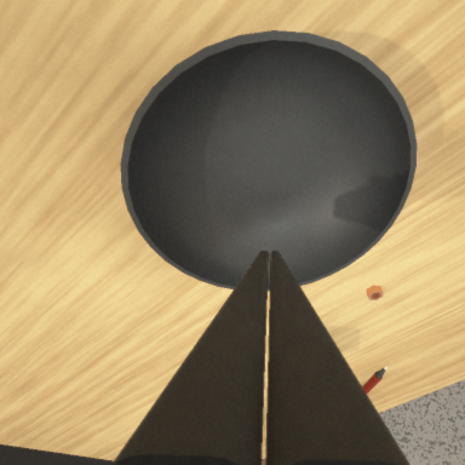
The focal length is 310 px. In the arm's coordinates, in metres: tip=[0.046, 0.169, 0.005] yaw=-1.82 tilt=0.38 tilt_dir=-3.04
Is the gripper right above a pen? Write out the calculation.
Pen: pixel (374, 380)
Spot straight below the gripper: (257, 189)
Offset right in the picture ≈ 0.148 m
Offset up in the picture ≈ -0.288 m
Picture right, in the arm's axes = (cos(yaw), sin(yaw)) = (cos(-1.82), sin(-1.82)) = (-0.247, -0.969)
Picture up, in the arm's axes = (-sin(yaw), cos(yaw)) = (0.969, -0.247)
Move = offset right × picture right + offset up × picture up = 0.148 × (-0.247, -0.969) + (-0.288) × (0.969, -0.247) = (-0.316, -0.072) m
Target = tip + move = (0.046, 0.169) + (-0.316, -0.072) = (-0.270, 0.097) m
Length of the move = √((-0.316)² + (-0.072)²) = 0.324 m
Lined up (within 0.02 m)? 0.324 ≥ 0.02, so no
